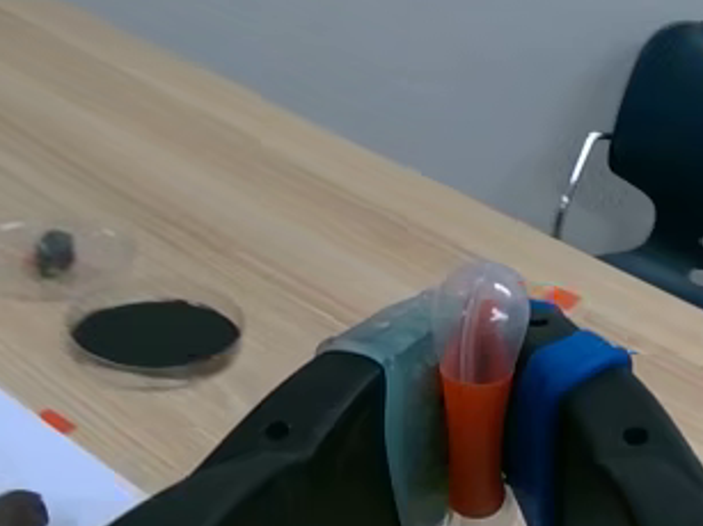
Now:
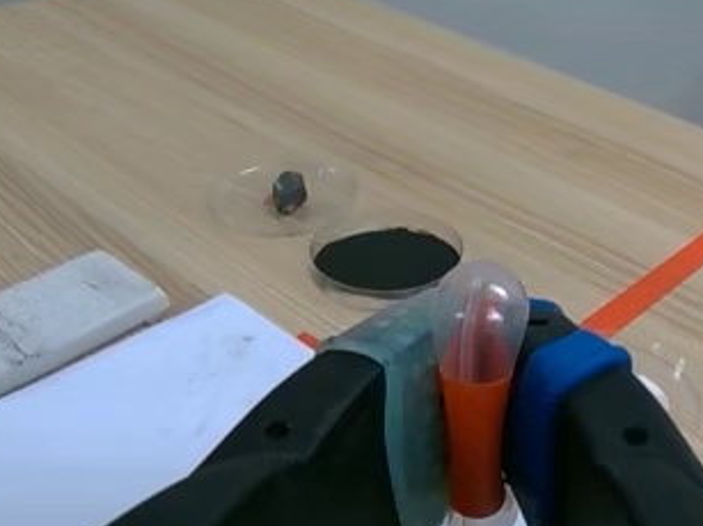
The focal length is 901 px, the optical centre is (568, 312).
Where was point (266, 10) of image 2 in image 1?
[59, 54]
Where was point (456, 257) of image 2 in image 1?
[235, 335]
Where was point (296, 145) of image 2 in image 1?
[70, 201]
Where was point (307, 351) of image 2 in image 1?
[52, 430]
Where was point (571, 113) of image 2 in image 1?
[380, 192]
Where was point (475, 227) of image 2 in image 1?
[262, 304]
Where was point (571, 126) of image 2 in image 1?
[378, 206]
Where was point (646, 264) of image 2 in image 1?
hidden
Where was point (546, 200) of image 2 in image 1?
[343, 280]
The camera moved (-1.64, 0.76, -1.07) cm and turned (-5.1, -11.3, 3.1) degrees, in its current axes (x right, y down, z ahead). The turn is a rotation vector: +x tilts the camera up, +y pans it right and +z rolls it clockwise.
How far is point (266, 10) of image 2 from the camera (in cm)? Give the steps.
Same point in image 1: (59, 54)
Lens distortion: too large to triangulate
Estimated depth ≈ 82.9 cm
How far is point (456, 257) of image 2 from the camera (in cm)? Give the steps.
Same point in image 1: (235, 335)
Lens distortion: small
With the camera's turn undone = (235, 335) rotated by (5.1, 11.3, -3.1) degrees = (425, 268)
Parallax in x = 425 - 456 = -31 px
Pixels from centre = 425 - 568 = -143 px
Depth = (focal length * move right - pixels from centre * move ahead) / parallax = (901 * (-1.64) - (-143) * (-1.07)) / (-31) = (-1477.64 - 153.01) / (-31) = -1630.65 / (-31) = 52.6 cm
